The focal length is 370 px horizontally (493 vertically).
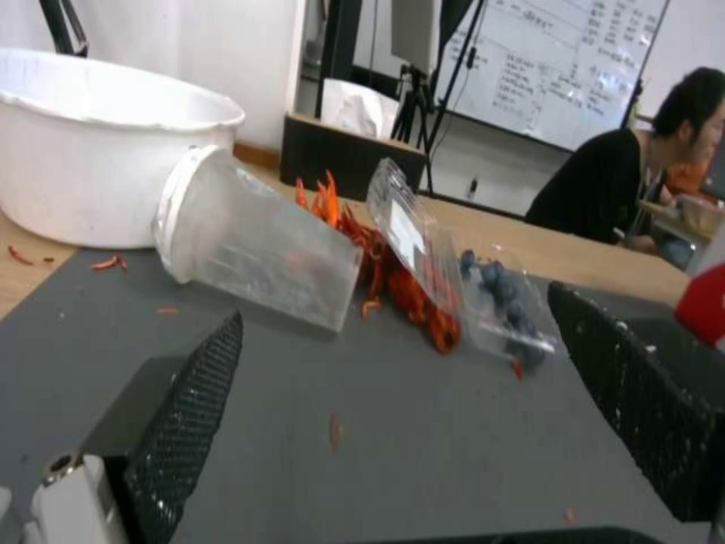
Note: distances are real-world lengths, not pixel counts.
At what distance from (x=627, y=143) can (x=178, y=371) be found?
201.2cm

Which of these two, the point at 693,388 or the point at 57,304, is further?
the point at 57,304

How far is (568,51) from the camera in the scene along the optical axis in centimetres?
239.1

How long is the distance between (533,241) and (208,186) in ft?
2.01

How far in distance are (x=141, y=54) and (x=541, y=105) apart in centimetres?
255.0

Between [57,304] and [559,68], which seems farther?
[559,68]

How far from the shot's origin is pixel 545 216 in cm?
179.4

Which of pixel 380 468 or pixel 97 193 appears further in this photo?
pixel 97 193

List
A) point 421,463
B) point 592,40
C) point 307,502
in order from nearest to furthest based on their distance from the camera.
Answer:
point 307,502
point 421,463
point 592,40

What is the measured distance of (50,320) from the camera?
23.7 centimetres

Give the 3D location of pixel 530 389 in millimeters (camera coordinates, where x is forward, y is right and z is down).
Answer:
(318, 146, 75)

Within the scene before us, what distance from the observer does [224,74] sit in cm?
58.8

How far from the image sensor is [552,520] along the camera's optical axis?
221mm

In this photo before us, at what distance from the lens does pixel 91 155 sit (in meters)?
0.27

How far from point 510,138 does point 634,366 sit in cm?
296.9

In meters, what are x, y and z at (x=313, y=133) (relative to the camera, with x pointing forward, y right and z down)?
(0.544, -0.072, -0.157)

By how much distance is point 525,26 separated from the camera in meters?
2.31

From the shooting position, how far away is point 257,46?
1.904 ft

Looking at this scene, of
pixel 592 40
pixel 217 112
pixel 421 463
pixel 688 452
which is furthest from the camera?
pixel 592 40

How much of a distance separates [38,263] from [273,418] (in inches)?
8.36

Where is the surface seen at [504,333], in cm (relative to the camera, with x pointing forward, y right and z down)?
(32.0, 12.4, 3.8)

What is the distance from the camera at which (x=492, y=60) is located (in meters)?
2.34

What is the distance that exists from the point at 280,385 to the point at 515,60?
260.4 centimetres
